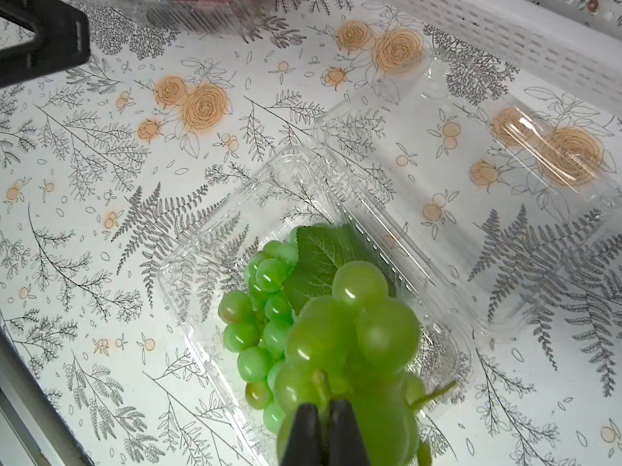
<question>Estimate how far from the lens the surface at (244, 29) is. Measure in cm. Tell me briefly.</question>
<answer>About 37.5 cm.</answer>
<question>Compute the norm of the vector from the surface at (111, 119) to the surface at (244, 29). Measure in cm. Tell me briefly.</question>
<answer>Just about 14.7 cm.</answer>
<question>Estimate the camera's range to the surface at (111, 119). Measure in cm. Tell me briefly.</question>
<answer>About 39.0 cm from the camera.</answer>
<question>How far from the camera would you say the surface at (186, 110) is? Measure in cm. Tell me briefly.</question>
<answer>37.1 cm or so.</answer>
<question>Find out if the surface at (416, 332) is farther than 20 cm from the camera</question>
<answer>No</answer>
